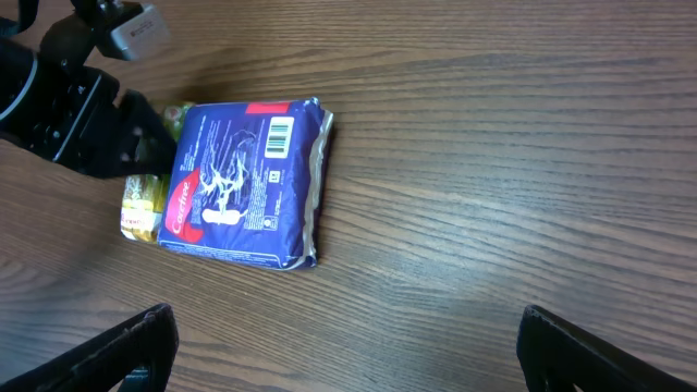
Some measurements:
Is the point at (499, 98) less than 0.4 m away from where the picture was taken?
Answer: yes
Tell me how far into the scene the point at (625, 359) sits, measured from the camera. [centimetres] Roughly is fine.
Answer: 6 cm
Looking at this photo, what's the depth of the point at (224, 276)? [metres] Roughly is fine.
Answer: 0.32 m
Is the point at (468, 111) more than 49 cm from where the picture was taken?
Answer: no
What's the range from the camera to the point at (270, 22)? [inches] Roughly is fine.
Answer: 14 in
